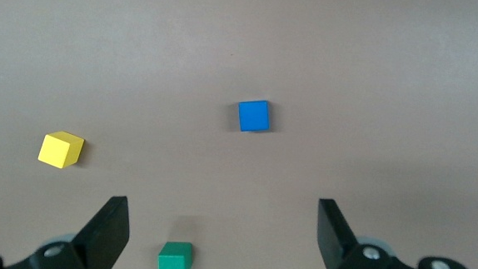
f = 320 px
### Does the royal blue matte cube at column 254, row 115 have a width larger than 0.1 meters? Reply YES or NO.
NO.

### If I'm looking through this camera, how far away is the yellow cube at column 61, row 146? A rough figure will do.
Along the camera's viewing axis, the yellow cube at column 61, row 146 is 58 centimeters out.

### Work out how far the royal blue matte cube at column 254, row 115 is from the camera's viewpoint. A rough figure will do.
From where the picture was taken, the royal blue matte cube at column 254, row 115 is about 56 centimeters away.

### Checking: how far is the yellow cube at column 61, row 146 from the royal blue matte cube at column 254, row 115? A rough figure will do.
As the crow flies, the yellow cube at column 61, row 146 to the royal blue matte cube at column 254, row 115 is 36 centimeters.

